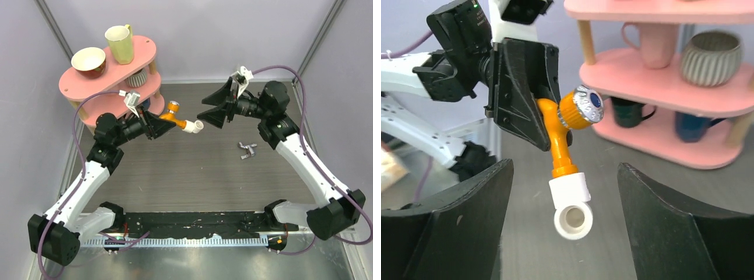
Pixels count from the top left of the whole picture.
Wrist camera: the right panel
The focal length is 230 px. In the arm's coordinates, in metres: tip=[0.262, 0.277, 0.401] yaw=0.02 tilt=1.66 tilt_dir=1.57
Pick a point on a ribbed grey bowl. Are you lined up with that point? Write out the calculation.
Ribbed grey bowl: pixel (710, 55)
Where the gripper would land if lowered vertically: (581, 224)
Offset right in the image ≈ 0.234 m
Offset up in the image ≈ 0.284 m
Image right, in the arm's axes = (cos(yaw), sin(yaw)) = (cos(0.02), sin(0.02)) = (1.000, 0.020)
Image up, in the arm's axes = (-sin(yaw), cos(yaw)) = (-0.020, 1.000)
Move = offset right * image right + offset up * image up = 0.234 * (1.000, 0.020) + 0.284 * (-0.020, 1.000) = (0.228, 0.289) m
Target = tip + move = (0.262, 0.277) + (0.228, 0.289) = (0.490, 0.566) m
Length of the move = sqrt(0.228^2 + 0.289^2) = 0.368 m
Lined up (within 0.02 m)? 0.368 >= 0.02, so no
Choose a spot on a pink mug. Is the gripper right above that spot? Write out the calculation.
Pink mug: pixel (655, 40)
Where the gripper would land if lowered vertically: (581, 224)
Offset right in the image ≈ 0.166 m
Offset up in the image ≈ 0.377 m
Image right, in the arm's axes = (cos(yaw), sin(yaw)) = (cos(0.02), sin(0.02)) = (1.000, 0.020)
Image up, in the arm's axes = (-sin(yaw), cos(yaw)) = (-0.020, 1.000)
Move = offset right * image right + offset up * image up = 0.166 * (1.000, 0.020) + 0.377 * (-0.020, 1.000) = (0.158, 0.380) m
Target = tip + move = (0.262, 0.277) + (0.158, 0.380) = (0.420, 0.657) m
Length of the move = sqrt(0.158^2 + 0.380^2) = 0.412 m
Lined up (within 0.02 m)? 0.412 >= 0.02, so no
